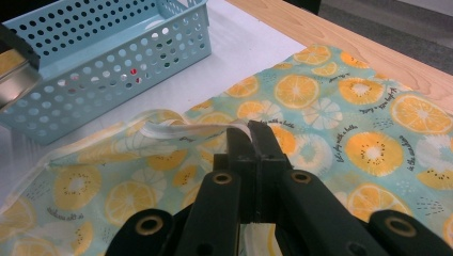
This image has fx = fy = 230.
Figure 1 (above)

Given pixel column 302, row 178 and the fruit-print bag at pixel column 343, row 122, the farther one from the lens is the fruit-print bag at pixel column 343, row 122.
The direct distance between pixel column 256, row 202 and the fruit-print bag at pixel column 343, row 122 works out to 203 mm.
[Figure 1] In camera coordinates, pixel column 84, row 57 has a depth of 410 mm.
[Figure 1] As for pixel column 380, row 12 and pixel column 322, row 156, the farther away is pixel column 380, row 12.
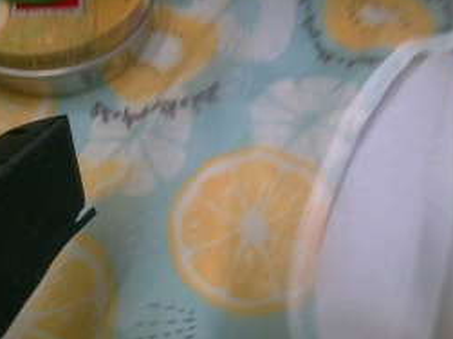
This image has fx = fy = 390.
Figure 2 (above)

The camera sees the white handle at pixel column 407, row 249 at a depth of 125 mm.
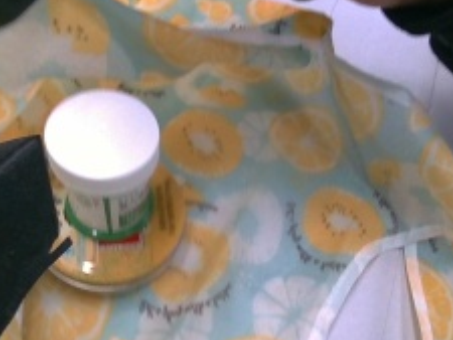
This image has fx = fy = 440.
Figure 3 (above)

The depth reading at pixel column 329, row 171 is 263 mm.
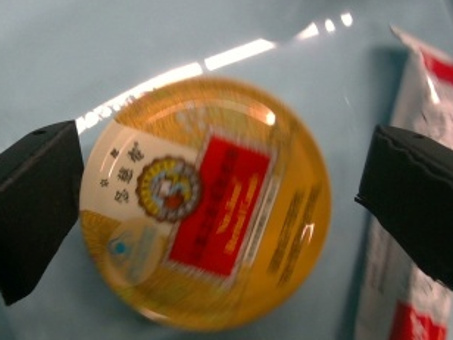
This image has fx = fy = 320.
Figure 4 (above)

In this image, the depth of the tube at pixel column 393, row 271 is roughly 107 mm.
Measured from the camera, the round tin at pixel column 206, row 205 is 80 mm away.
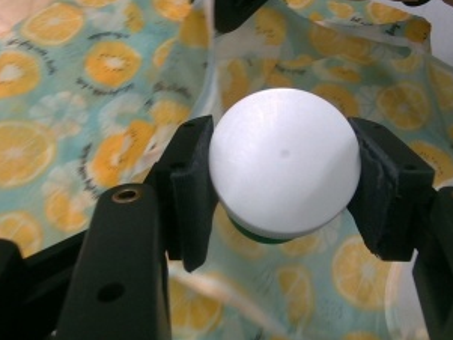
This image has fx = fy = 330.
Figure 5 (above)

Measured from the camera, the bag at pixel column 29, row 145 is 259 mm away.
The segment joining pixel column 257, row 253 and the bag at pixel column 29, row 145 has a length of 189 mm.
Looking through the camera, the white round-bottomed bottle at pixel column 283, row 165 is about 80 mm away.
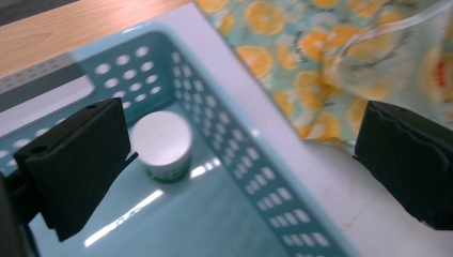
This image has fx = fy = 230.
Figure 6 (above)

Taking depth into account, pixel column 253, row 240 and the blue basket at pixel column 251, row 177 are 58 mm apart.
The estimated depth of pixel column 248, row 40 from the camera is 266 mm.
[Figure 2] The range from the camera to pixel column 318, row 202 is 126 mm.
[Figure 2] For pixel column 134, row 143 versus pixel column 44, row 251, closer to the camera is pixel column 44, row 251.
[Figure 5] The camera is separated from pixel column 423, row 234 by 71 mm.
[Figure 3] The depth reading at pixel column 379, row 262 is 236 mm.
